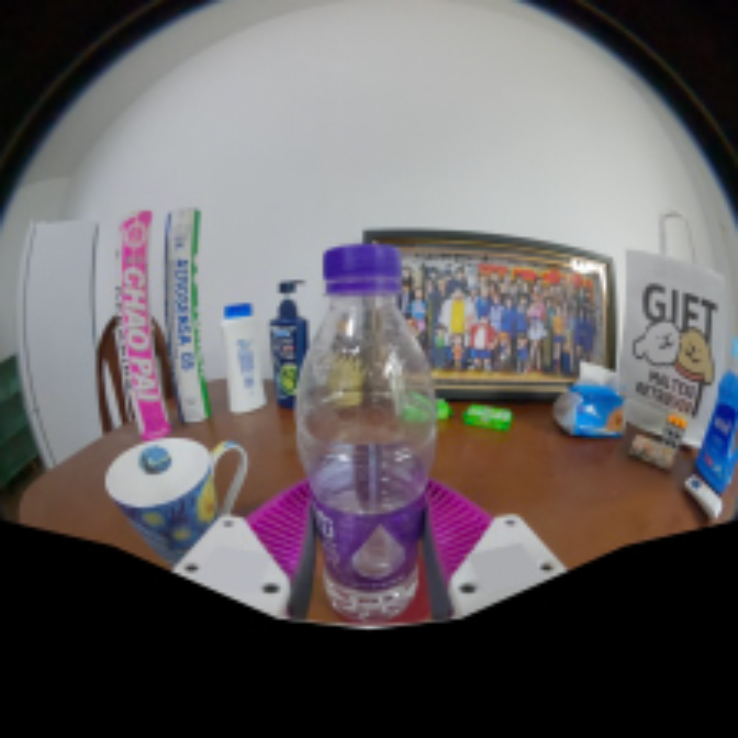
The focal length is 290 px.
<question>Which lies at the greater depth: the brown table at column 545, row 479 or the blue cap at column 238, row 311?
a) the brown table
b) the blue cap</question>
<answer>b</answer>
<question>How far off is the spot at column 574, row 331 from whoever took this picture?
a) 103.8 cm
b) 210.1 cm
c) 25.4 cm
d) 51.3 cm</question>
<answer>d</answer>
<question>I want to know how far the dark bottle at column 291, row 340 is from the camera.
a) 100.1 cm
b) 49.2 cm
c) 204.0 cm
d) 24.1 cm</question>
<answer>b</answer>
